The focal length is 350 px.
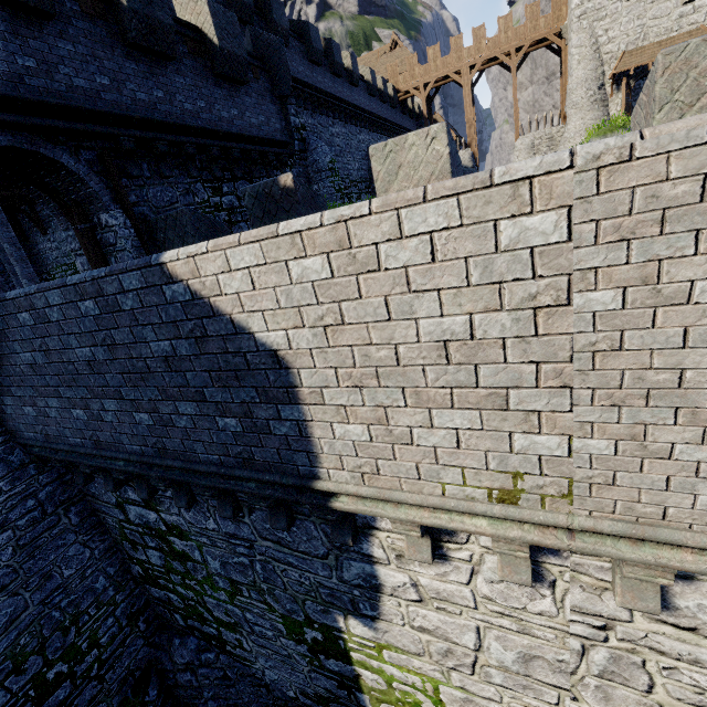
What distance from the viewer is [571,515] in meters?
2.67

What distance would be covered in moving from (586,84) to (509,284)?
117 feet

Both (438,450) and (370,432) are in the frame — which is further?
(370,432)

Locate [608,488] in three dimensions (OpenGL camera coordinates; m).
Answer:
(1.79, -0.95, -2.49)

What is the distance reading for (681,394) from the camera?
2.08 m

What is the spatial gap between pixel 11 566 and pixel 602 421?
32.5ft

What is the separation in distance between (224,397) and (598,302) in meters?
3.35

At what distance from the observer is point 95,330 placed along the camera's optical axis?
4199mm

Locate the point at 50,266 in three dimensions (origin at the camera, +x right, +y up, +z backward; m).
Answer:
(-18.38, 5.26, -21.42)

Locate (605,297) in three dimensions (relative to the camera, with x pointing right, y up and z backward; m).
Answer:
(1.45, 0.32, -2.03)

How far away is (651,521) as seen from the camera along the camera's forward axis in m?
2.46

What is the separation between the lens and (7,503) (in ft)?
21.9

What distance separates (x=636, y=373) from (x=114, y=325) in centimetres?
482

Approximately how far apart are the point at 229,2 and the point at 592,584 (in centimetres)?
2263

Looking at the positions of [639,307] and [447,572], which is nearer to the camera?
[639,307]

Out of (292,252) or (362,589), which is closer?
(292,252)

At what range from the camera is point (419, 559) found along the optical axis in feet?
13.2

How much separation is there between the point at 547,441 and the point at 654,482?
0.68 m

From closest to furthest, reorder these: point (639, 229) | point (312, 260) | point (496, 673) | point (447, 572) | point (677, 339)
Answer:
point (639, 229) → point (677, 339) → point (312, 260) → point (447, 572) → point (496, 673)

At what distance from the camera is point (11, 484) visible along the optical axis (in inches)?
266

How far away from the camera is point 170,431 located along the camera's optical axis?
445 cm

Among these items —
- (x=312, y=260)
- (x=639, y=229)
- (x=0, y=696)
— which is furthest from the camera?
(x=0, y=696)

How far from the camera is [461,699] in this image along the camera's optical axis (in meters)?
5.22
